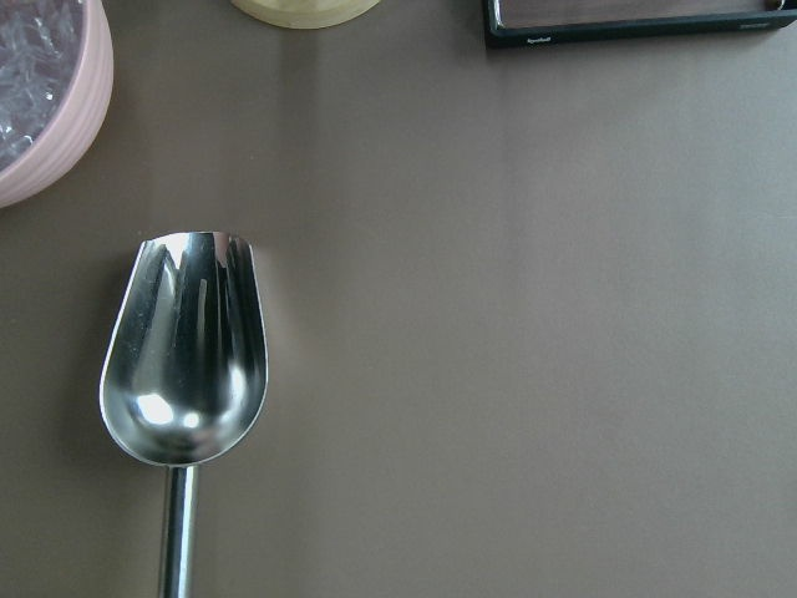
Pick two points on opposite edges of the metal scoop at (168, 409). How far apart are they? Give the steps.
Real size: about 9.1 cm
Edge pixels: (99, 393), (249, 428)
Size in pixels = sqrt((249 - 99)^2 + (428 - 393)^2) = 154 px
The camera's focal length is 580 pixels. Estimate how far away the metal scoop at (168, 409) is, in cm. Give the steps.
Depth = focal length * real size / size in pixels = 580 * 9.1 / 154 = 34.3 cm
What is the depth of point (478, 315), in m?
0.386
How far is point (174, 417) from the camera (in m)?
0.353
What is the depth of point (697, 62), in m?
0.401
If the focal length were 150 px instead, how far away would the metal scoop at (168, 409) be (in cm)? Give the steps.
Depth = focal length * real size / size in pixels = 150 * 9.1 / 154 = 8.9 cm
